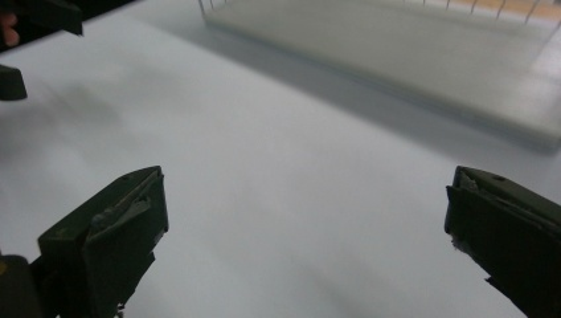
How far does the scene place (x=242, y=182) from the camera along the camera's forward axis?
0.222 metres

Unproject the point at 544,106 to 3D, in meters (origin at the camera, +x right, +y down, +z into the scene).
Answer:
(0.206, -0.041, 0.223)

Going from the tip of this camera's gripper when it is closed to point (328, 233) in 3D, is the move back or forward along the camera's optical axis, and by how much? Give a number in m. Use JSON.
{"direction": "forward", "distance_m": 0.076}

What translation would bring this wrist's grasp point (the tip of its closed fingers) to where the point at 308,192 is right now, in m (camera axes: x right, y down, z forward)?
(0.012, 0.018, 0.097)

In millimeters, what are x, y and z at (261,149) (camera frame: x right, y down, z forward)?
(-16, -8, 242)

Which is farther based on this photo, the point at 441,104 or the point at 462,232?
the point at 441,104

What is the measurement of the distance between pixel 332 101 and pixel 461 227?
205mm

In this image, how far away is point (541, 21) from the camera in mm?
299

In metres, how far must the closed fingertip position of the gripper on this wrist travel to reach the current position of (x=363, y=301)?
0.095

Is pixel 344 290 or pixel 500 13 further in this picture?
pixel 500 13

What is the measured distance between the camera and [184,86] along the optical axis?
311 millimetres

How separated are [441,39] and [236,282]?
308 mm

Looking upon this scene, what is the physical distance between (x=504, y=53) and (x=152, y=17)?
449 mm

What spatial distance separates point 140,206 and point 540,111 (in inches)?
11.10

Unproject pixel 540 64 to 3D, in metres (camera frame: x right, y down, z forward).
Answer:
(0.235, -0.085, 0.258)

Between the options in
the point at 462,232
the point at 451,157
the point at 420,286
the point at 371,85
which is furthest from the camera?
the point at 371,85

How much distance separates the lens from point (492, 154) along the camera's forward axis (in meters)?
0.212

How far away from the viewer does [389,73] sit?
0.273 meters

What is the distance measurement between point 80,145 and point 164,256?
0.155m

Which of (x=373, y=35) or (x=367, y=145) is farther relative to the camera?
(x=373, y=35)

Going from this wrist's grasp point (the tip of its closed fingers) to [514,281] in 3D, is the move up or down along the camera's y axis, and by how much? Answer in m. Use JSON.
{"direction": "down", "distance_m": 0.022}

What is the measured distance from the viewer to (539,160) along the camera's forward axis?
0.669 ft

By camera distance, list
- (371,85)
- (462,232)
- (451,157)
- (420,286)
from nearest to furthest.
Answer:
(462,232) → (420,286) → (451,157) → (371,85)

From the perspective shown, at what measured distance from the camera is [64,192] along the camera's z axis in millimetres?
231

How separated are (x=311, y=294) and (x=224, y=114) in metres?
0.178

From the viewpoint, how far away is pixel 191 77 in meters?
0.322

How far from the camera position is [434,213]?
7.41 inches
